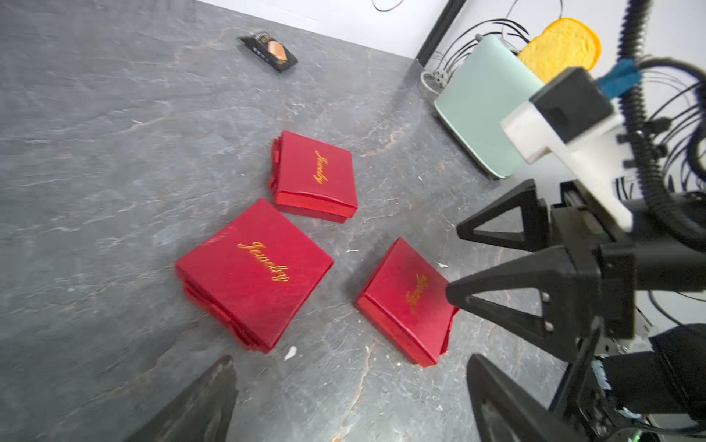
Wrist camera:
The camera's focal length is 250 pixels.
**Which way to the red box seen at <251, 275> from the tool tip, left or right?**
left

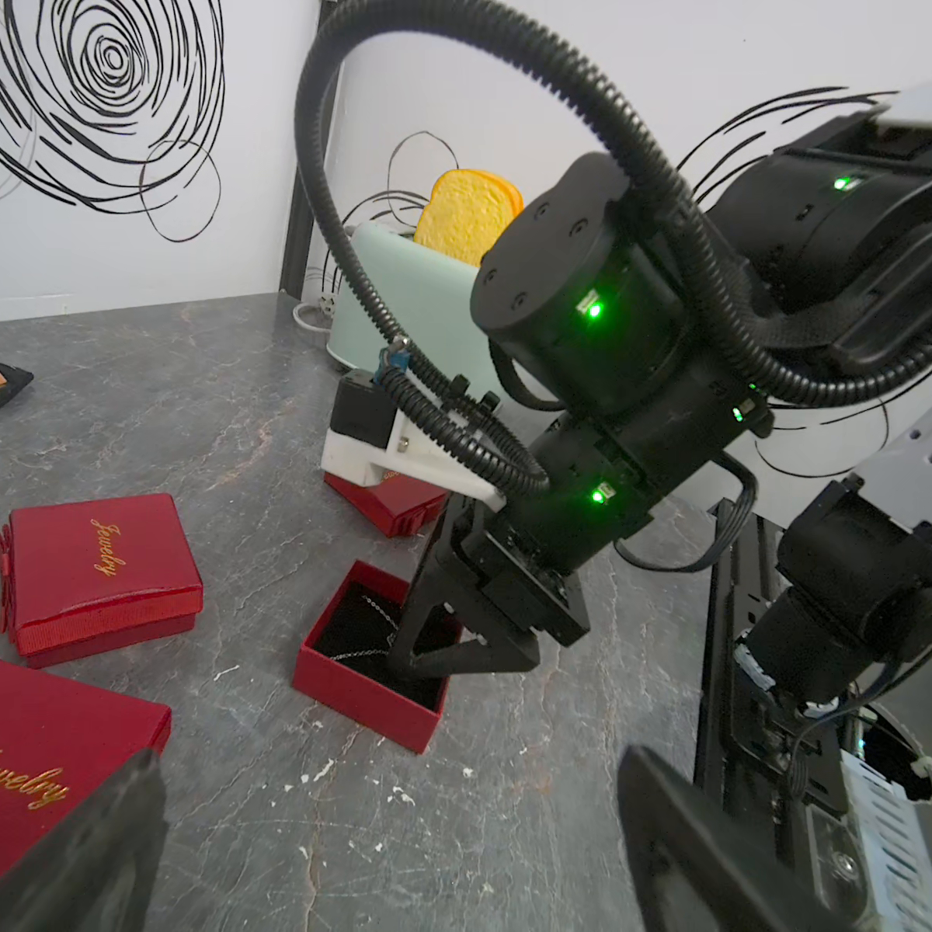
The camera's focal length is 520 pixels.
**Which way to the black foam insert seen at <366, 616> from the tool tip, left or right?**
left

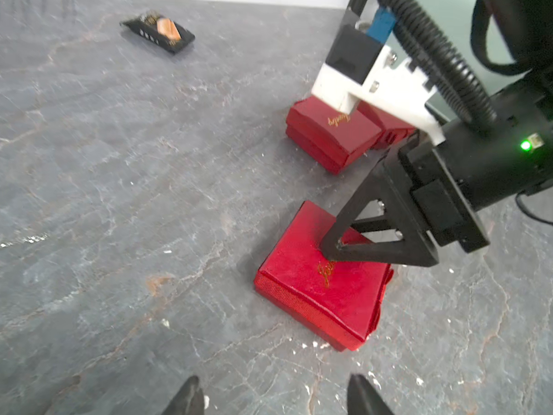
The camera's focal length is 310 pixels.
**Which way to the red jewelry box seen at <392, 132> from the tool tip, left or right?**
right

